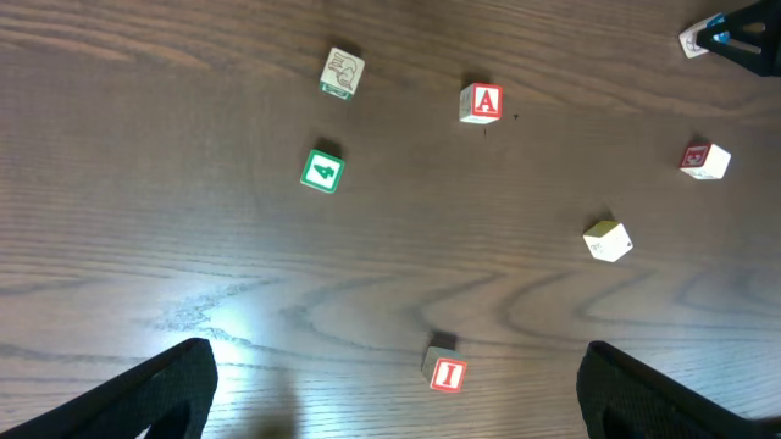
After rotating the picture a whole turn, is the green block @ (x=323, y=168) on the right or left of the red-marked cube @ (x=443, y=364)?
Left
Dragging the mouse pointer from the red-marked cube @ (x=443, y=364) to the green block @ (x=323, y=168) in this image, which way would it move, left or right?
Left
